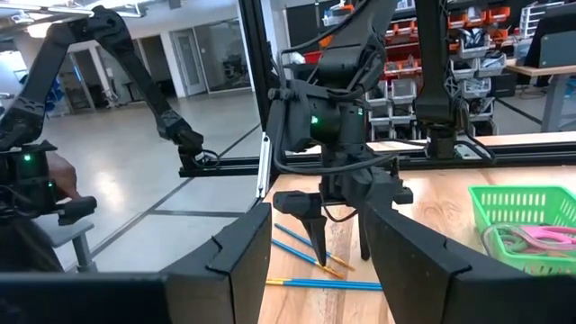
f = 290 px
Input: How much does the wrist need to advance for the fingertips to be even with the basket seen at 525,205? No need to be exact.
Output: 26 centimeters along the approach axis.
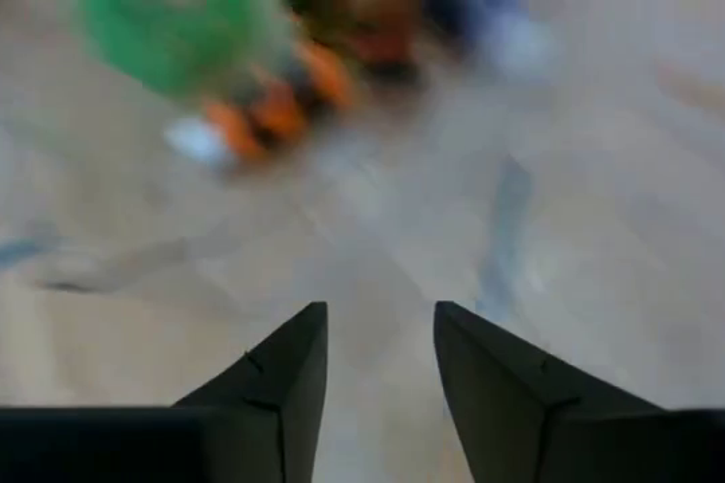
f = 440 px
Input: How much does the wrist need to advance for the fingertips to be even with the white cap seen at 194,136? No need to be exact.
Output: 16 centimeters along the approach axis.
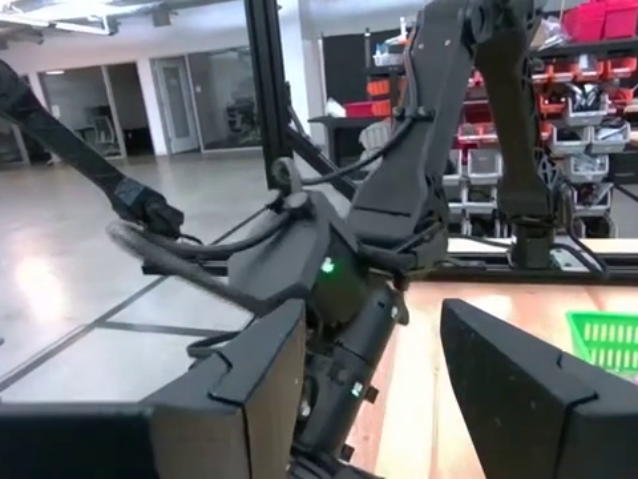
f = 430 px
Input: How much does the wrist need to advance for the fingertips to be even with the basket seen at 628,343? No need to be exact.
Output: 25 centimeters along the approach axis.
